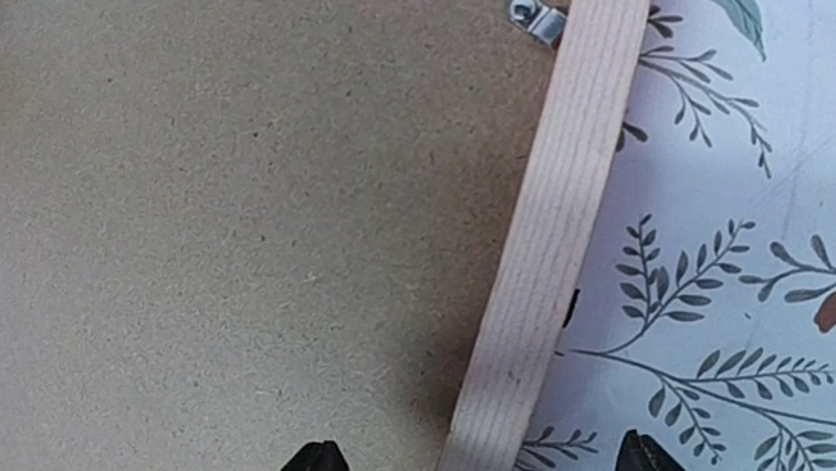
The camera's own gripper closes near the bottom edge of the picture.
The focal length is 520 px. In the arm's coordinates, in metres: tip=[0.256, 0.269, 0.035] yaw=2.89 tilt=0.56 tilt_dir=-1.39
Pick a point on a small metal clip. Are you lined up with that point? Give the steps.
Small metal clip: at (544, 20)
Spot straight below the gripper: (485, 454)
Offset right in the picture ≈ 0.013 m
Offset up in the picture ≈ 0.095 m
Picture right, in the arm's axes = (cos(yaw), sin(yaw)) = (cos(2.89), sin(2.89)) = (-0.969, 0.249)
Picture up, in the arm's axes = (-sin(yaw), cos(yaw)) = (-0.249, -0.969)
Move = offset right · picture right + offset up · picture up = 0.013 · (-0.969, 0.249) + 0.095 · (-0.249, -0.969) = (-0.036, -0.089) m
Goal = tip + move = (0.256, 0.269) + (-0.036, -0.089) = (0.220, 0.180) m
Distance to move = √((-0.036)² + (-0.089)²) = 0.096 m
Lined up (within 0.02 m)? 0.096 ≥ 0.02, so no
